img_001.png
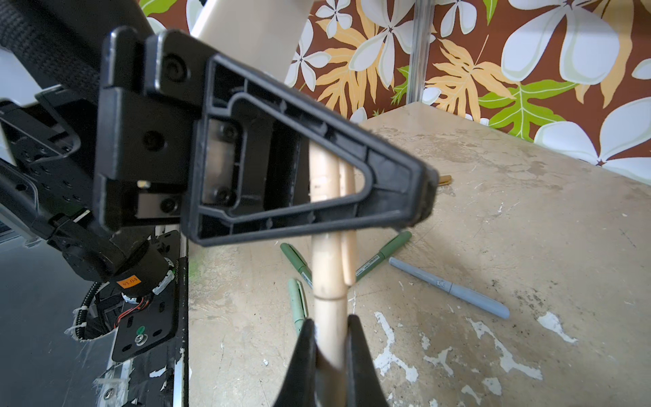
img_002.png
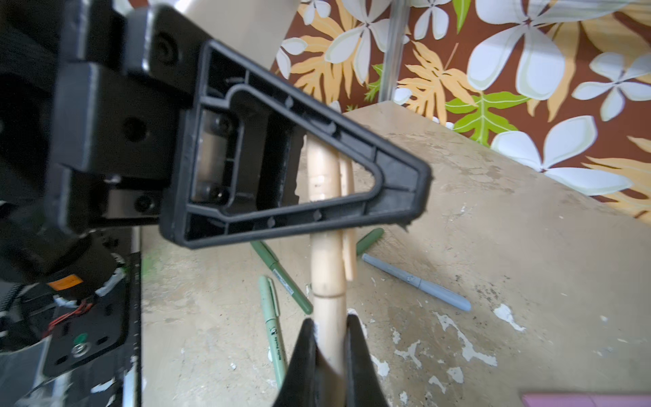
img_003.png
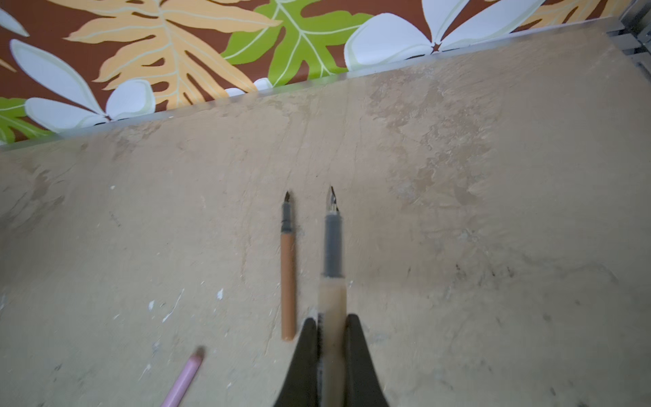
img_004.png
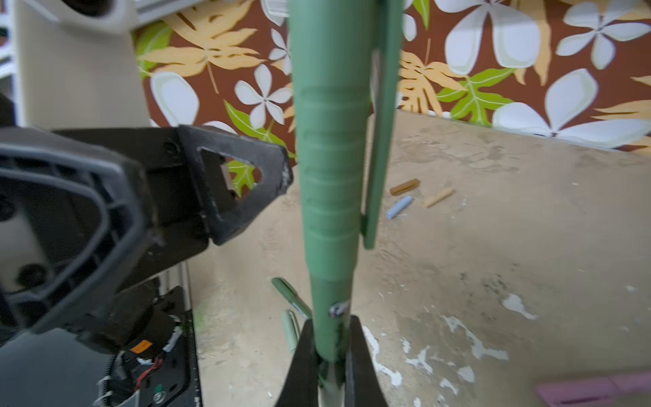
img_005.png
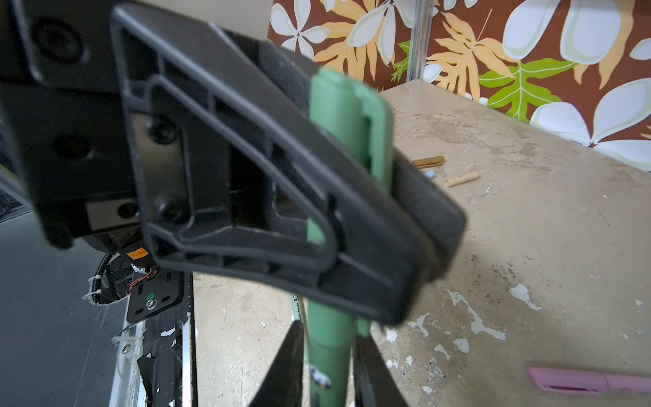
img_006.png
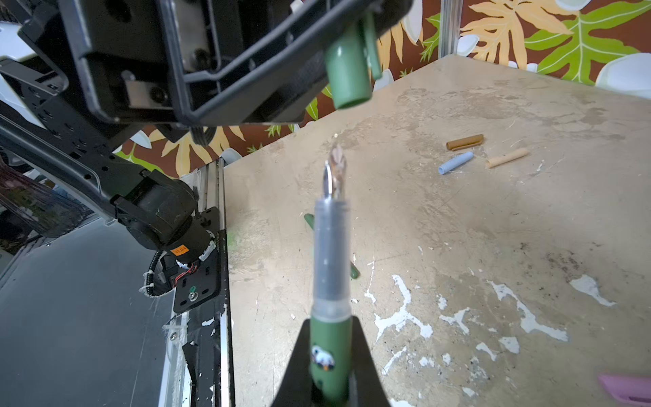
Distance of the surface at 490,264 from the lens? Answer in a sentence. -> From the viewpoint of this photo, the surface at 490,264 is 26.6 centimeters away.
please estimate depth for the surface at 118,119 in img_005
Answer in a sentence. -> Along the camera's viewing axis, the surface at 118,119 in img_005 is 6.2 centimeters out.
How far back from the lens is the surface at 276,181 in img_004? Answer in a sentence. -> The surface at 276,181 in img_004 is at a depth of 9.6 centimeters.
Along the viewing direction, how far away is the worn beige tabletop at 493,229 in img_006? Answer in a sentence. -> In camera coordinates, the worn beige tabletop at 493,229 in img_006 has a depth of 29.1 centimeters.
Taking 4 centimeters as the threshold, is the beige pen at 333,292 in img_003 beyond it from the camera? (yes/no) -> Yes
